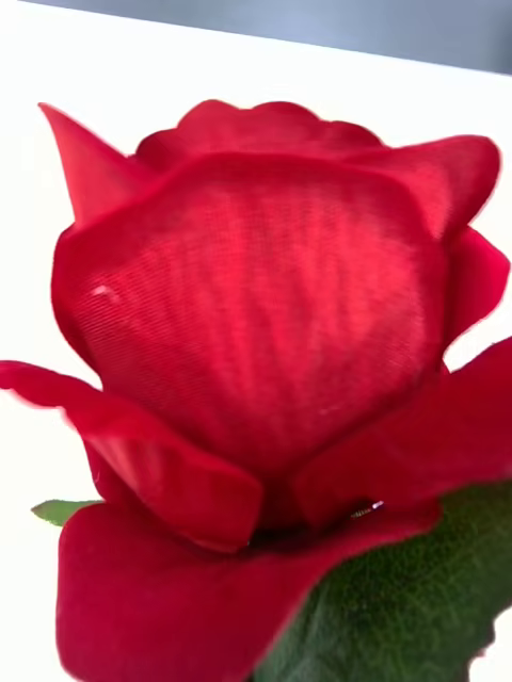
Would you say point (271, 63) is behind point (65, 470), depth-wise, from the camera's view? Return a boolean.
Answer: True
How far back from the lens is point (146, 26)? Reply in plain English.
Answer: The range from the camera to point (146, 26) is 10.2 inches.
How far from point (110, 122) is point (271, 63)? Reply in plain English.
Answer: In the real scene, point (271, 63) and point (110, 122) are separated by 4.5 inches, point to point.
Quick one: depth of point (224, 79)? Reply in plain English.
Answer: From the lens, point (224, 79) is about 10.6 inches away.
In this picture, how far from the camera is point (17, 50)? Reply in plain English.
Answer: From the lens, point (17, 50) is about 9.5 inches away.
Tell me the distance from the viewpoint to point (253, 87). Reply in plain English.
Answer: The camera sees point (253, 87) at a depth of 10.7 inches.
